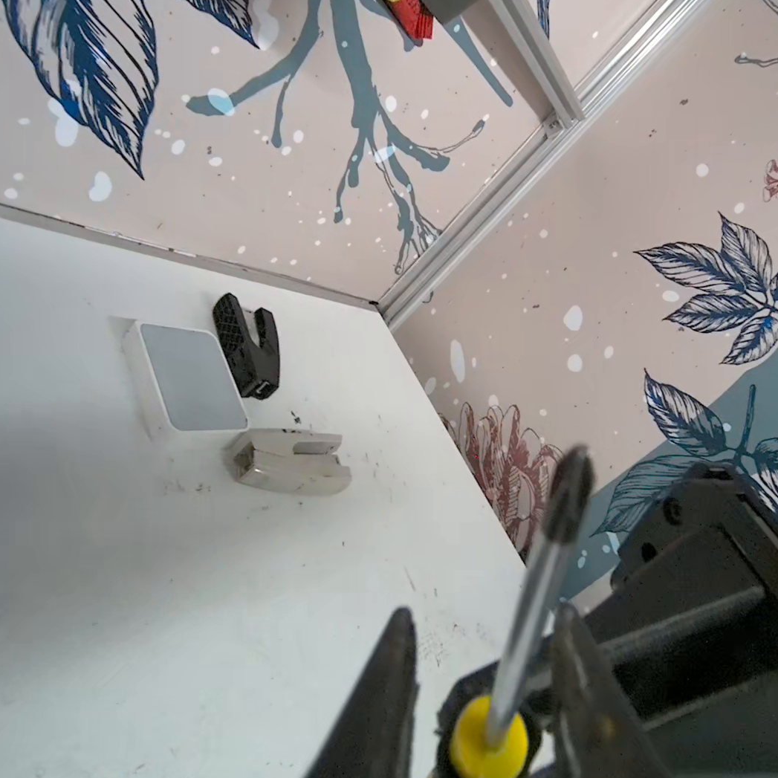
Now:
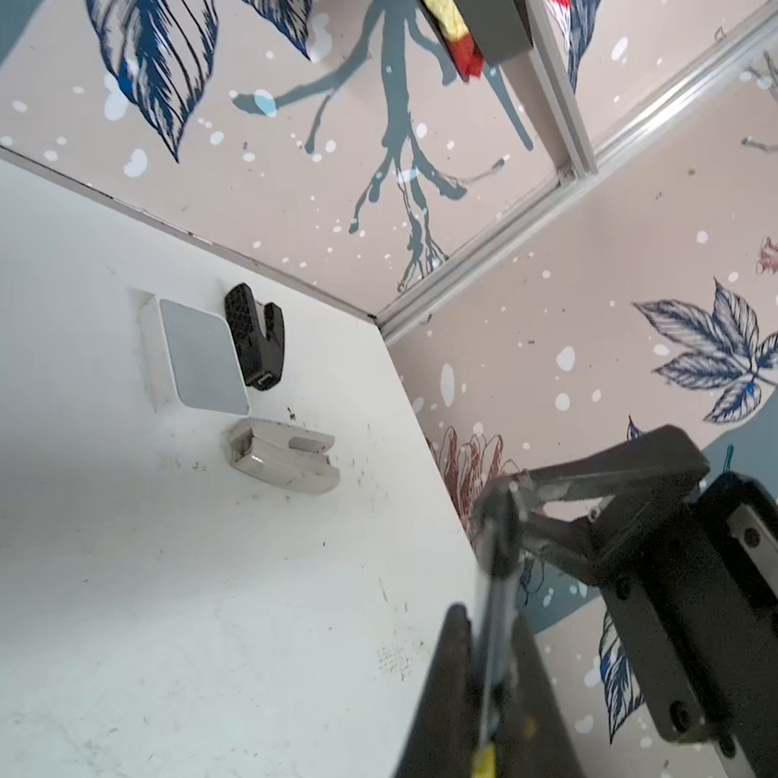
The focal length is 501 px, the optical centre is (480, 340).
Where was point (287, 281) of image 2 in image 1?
[279, 282]
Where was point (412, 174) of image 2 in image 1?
[389, 151]
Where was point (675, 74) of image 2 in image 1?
out of view
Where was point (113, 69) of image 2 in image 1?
[54, 92]
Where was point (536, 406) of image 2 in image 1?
[549, 371]
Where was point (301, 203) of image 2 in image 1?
[279, 200]
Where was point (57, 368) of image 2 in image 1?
[41, 413]
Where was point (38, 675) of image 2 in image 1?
[56, 725]
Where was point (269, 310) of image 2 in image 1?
[259, 316]
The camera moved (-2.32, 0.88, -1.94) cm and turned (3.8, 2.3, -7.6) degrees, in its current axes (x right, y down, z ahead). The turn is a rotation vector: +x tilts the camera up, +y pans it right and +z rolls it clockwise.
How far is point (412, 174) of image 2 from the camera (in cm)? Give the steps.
Match in image 1: (389, 151)
Lens distortion: small, but non-square pixels can throw off triangulation
Depth by eye: about 67.2 cm
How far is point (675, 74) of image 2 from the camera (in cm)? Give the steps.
Match in image 1: out of view, so can't triangulate
Depth by eye: about 75.4 cm
